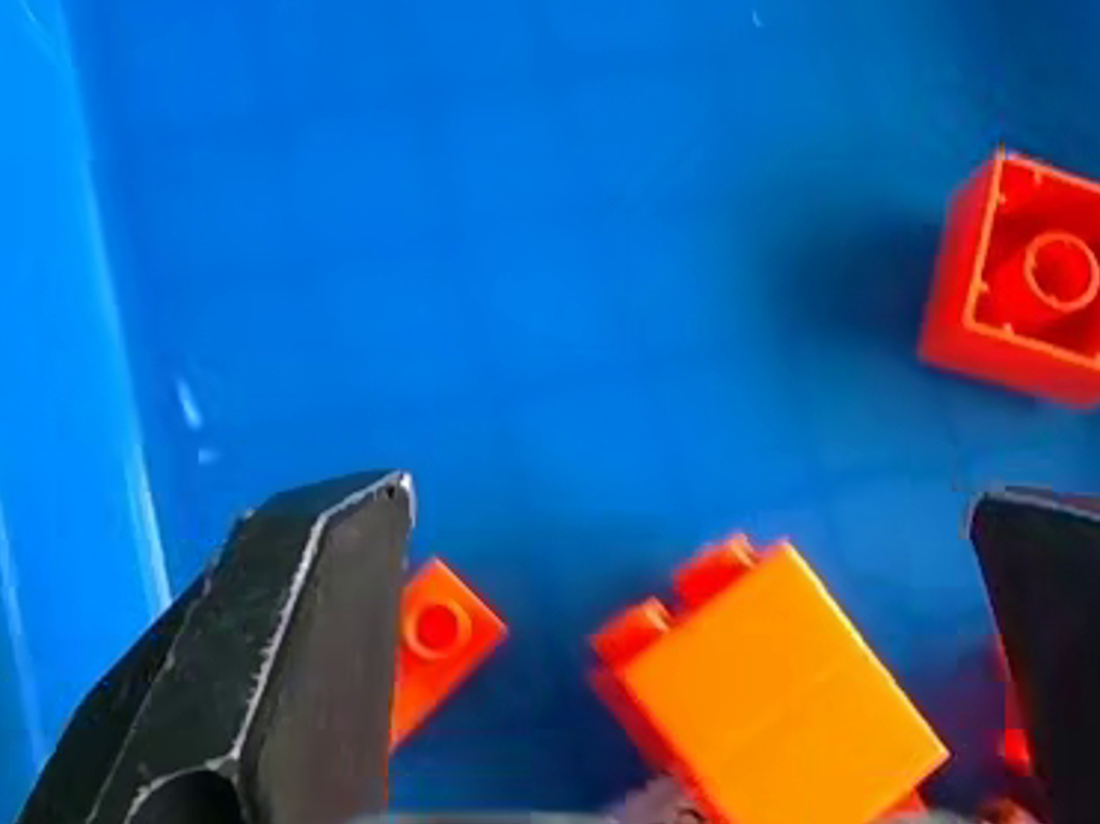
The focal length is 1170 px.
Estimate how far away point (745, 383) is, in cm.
19.0
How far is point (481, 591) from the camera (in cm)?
17.6
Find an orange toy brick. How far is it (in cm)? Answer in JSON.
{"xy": [748, 692], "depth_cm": 14.9}
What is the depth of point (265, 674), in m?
0.067
